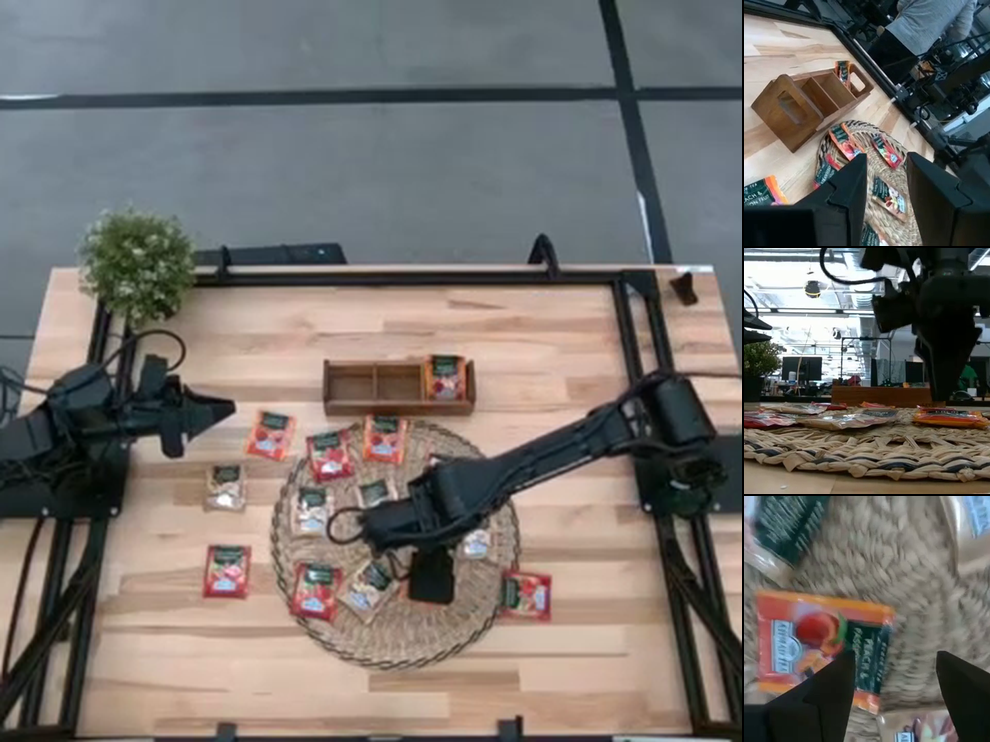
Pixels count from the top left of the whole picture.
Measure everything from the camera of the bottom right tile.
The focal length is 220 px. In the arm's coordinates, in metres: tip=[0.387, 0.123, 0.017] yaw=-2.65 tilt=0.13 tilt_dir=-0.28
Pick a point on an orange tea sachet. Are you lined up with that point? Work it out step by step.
Orange tea sachet: at (823, 650)
Spot straight below the gripper: (896, 645)
Gap right in the picture ≈ -0.041 m
Gap up in the picture ≈ -0.003 m
Picture right, in the arm's axes = (cos(yaw), sin(yaw)) = (cos(-2.65), sin(-2.65)) = (-0.882, -0.472)
Picture up, in the arm's axes = (-sin(yaw), cos(yaw)) = (0.472, -0.882)
Move = gap right × picture right + gap up × picture up = -0.041 × (-0.882, -0.472) + (-0.003) × (0.472, -0.882) = (0.035, 0.022) m
Goal = tip + move = (0.387, 0.123) + (0.035, 0.022) = (0.422, 0.145) m
Distance to move = √(0.035² + 0.022²) = 0.041 m
Lined up (within 0.02 m)? 0.041 ≥ 0.02, so no
